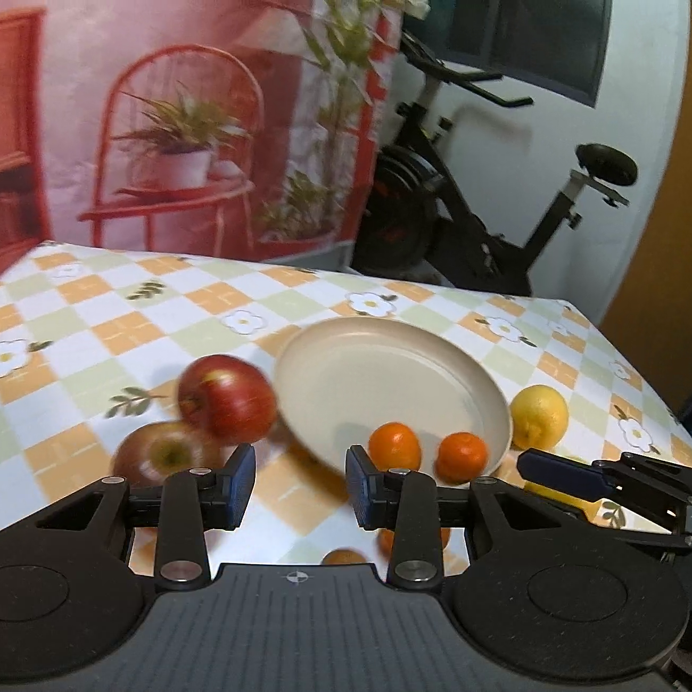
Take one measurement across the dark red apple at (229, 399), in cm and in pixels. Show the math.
Physical span ≈ 6.6 cm
Edges: (184, 371), (271, 426)
Apparent span = √((271 - 184)² + (426 - 371)²) = 103 px
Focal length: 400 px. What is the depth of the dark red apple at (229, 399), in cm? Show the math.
Distance from the camera = focal length · physical span / apparent span = 400 · 6.6 / 103 = 25.6 cm
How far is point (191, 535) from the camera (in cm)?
7.3
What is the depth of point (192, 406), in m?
0.246
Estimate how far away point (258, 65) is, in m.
0.748
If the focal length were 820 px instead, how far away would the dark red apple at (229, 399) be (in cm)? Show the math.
Distance from the camera = focal length · physical span / apparent span = 820 · 6.6 / 103 = 52.5 cm
